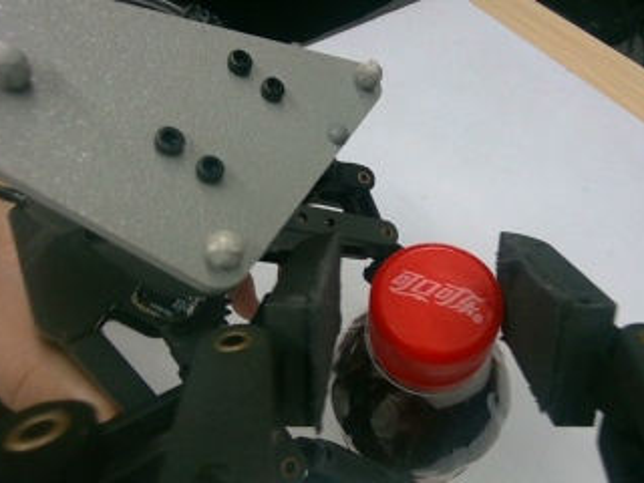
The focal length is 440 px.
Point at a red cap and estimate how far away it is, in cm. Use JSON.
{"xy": [435, 306], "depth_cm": 9.3}
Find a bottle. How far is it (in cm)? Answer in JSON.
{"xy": [425, 337], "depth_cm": 9.7}
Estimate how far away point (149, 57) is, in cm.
6.0
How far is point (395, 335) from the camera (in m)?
0.097
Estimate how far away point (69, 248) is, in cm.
8.2
